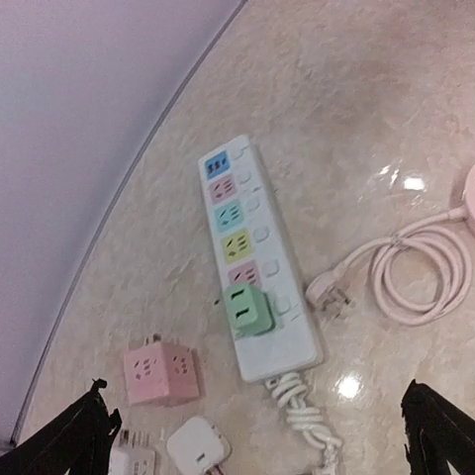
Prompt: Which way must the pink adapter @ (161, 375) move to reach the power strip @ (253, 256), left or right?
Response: right

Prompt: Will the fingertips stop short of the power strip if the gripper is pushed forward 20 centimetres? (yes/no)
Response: Yes.

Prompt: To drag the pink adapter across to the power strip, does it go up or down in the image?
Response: up

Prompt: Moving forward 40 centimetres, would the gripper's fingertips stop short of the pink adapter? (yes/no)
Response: No.

